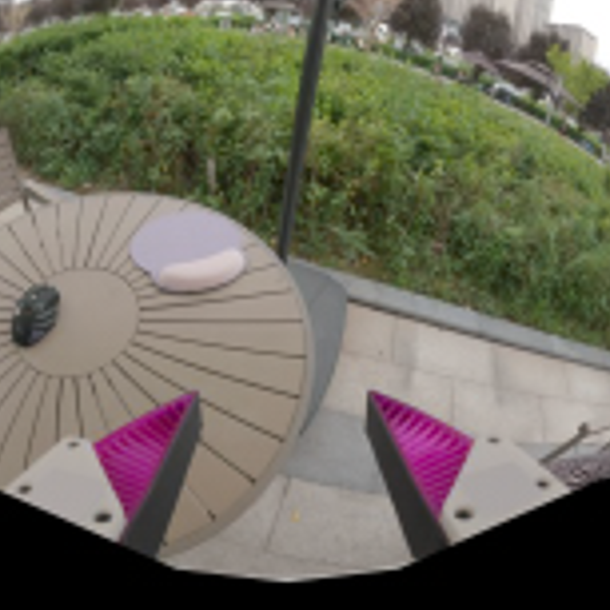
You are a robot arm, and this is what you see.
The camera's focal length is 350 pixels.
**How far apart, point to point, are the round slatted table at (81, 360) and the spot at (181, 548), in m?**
0.31

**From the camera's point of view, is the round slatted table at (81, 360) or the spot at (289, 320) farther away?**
spot at (289, 320)

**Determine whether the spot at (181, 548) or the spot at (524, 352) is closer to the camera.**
spot at (181, 548)

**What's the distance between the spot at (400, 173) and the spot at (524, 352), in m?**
1.29

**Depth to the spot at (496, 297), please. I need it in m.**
1.91

